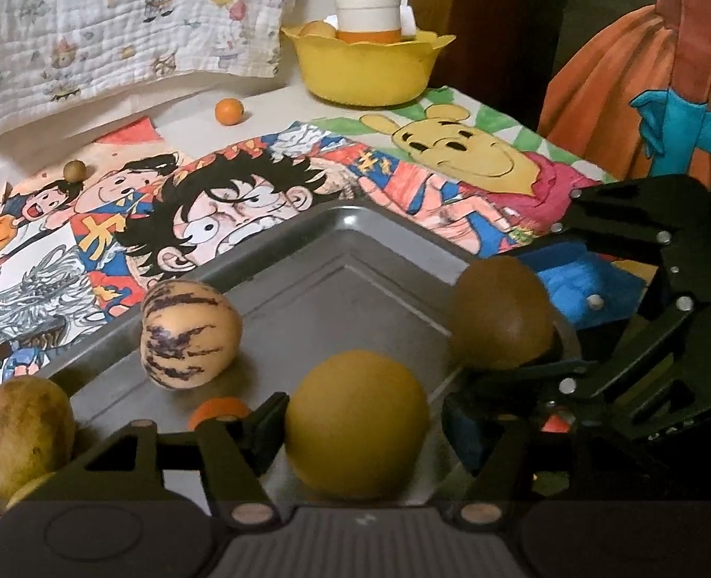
Input: what depth is the small brown fruit at (74, 170) at
Use centimetres. Return JSON.
Output: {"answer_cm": 32}
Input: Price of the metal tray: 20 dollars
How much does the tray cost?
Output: 20 dollars
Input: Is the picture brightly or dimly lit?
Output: Fairly dim, indoor light
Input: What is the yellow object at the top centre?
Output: A bowl with a wavy rim
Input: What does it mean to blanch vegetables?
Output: Boil briefly, then cool in ice water
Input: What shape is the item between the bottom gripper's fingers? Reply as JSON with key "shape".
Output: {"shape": "round"}
